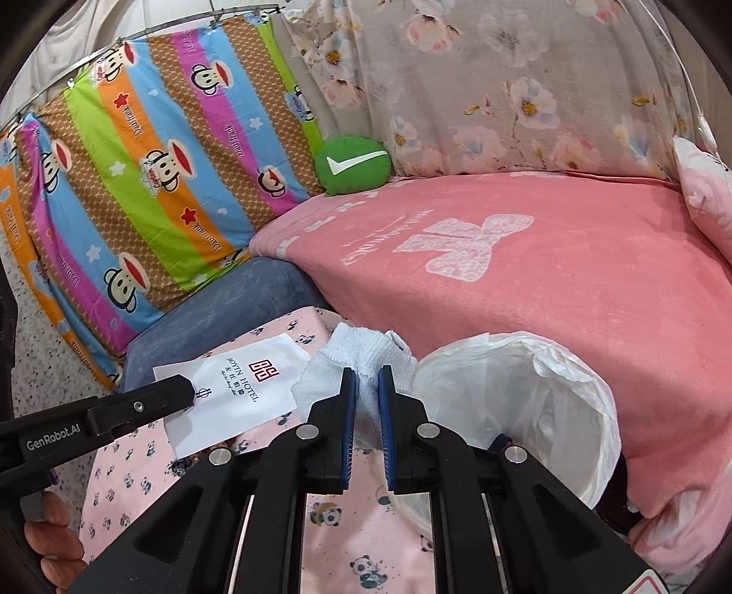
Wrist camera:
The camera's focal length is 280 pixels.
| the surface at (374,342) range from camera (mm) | 130 |
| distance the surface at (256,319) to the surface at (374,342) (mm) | 757 |
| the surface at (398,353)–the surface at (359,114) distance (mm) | 1306 |
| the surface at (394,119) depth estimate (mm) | 981 |
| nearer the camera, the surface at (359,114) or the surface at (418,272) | surface at (418,272) |
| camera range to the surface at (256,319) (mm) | 807 |
